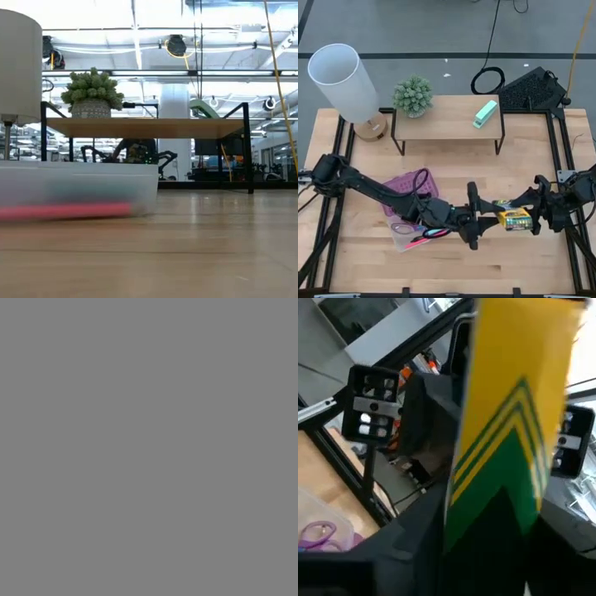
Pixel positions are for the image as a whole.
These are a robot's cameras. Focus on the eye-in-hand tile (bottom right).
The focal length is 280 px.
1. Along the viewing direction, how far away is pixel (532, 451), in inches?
2.7
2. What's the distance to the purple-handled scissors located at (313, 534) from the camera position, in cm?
45.0
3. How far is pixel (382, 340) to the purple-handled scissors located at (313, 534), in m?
4.582
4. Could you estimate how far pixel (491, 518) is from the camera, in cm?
7.3
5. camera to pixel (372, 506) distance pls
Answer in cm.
69.6
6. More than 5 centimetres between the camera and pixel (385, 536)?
Yes.
